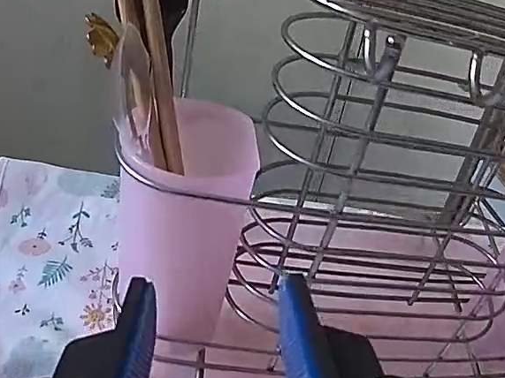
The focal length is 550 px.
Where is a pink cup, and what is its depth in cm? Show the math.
Location: (178, 238)
Edge pixels: (119, 213), (237, 241)
Apparent size = √((237 - 119)² + (241 - 213)²) = 121 px
True size ≈ 5.2 cm
Distance from the camera = focal length × true size / apparent size = 550 × 5.2 / 121 = 23.6 cm
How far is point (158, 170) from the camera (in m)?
0.206
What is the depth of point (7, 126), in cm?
101.0
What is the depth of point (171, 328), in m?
0.265
